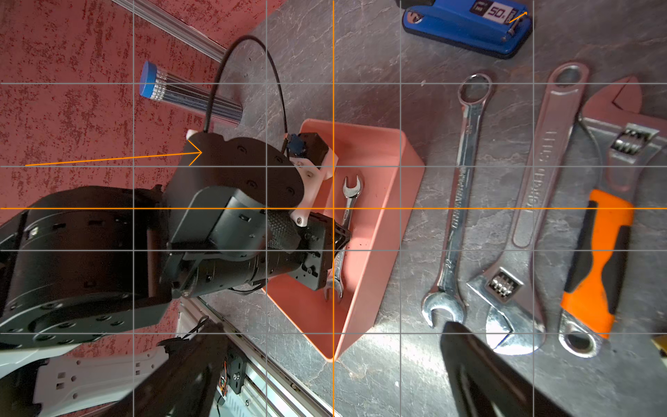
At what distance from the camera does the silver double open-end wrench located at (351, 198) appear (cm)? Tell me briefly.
About 33.8 centimeters.
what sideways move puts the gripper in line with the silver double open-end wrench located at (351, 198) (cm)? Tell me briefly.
I'd say 3.0 centimeters to the right.
